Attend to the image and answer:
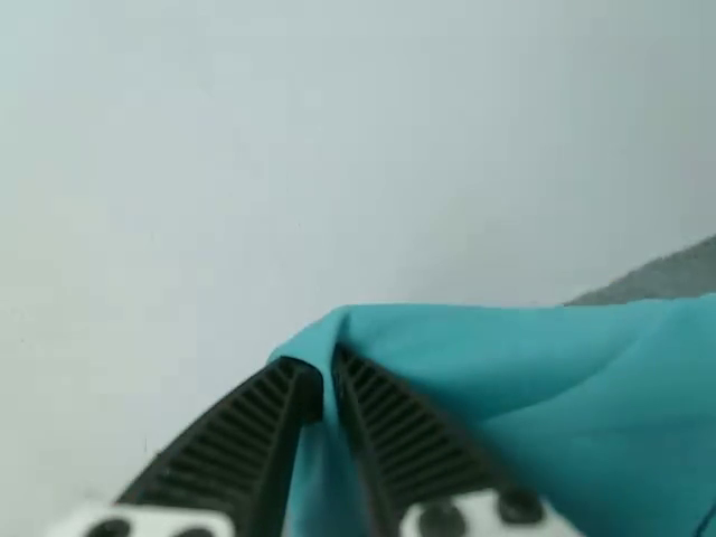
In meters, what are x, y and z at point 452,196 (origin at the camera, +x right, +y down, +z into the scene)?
(0.081, -0.062, 0.428)

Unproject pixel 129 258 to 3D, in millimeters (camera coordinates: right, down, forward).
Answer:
(-195, -9, 433)

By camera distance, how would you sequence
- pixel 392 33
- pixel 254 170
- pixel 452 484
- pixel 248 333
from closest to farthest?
1. pixel 452 484
2. pixel 392 33
3. pixel 254 170
4. pixel 248 333

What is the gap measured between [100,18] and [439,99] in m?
0.26

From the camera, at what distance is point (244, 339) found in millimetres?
475

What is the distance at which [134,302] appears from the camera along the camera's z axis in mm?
448

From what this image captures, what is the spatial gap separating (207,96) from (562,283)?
353 millimetres

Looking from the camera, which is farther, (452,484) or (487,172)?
(487,172)

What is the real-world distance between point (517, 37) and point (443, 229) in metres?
0.16

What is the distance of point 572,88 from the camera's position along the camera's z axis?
39.5cm

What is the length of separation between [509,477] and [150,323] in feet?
1.41

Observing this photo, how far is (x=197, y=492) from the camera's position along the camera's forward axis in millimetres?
81

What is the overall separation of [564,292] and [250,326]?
0.30 metres

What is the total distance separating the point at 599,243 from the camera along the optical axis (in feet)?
1.52

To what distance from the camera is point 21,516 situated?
20.35 inches

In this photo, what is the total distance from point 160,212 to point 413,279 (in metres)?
0.23

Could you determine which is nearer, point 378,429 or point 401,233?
point 378,429

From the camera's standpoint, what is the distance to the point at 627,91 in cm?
39.9

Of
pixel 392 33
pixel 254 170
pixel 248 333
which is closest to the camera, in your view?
pixel 392 33

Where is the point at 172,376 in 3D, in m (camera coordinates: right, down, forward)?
(-0.175, 0.101, 0.480)

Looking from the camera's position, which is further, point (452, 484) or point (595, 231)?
point (595, 231)

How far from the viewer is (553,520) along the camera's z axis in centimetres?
7.3

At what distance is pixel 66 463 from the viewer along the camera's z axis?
50.2 cm
